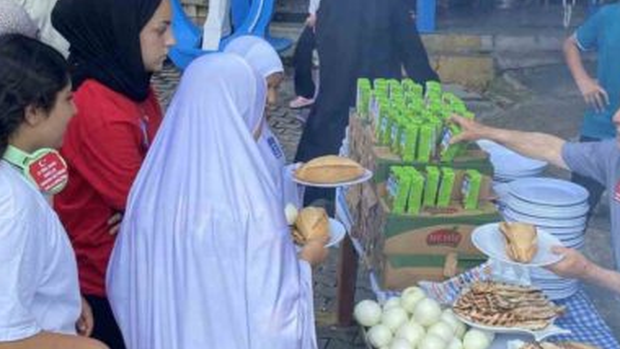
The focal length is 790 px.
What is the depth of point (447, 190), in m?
3.128
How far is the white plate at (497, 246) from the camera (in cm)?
276.6
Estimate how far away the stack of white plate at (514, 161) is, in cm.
369.3
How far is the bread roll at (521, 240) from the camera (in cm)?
265.8
